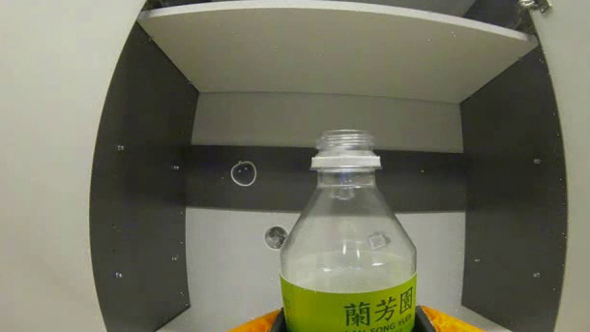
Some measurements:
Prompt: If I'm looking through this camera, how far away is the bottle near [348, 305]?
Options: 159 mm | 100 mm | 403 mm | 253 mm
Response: 100 mm

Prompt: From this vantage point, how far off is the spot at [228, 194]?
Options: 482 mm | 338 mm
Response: 482 mm

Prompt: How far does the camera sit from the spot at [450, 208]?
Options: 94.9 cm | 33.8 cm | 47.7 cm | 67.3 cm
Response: 47.7 cm

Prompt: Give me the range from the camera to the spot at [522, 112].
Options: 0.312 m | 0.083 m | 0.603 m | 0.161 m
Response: 0.312 m

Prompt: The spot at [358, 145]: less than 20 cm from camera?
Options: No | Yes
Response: Yes

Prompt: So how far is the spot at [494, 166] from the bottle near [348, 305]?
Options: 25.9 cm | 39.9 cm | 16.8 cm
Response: 39.9 cm

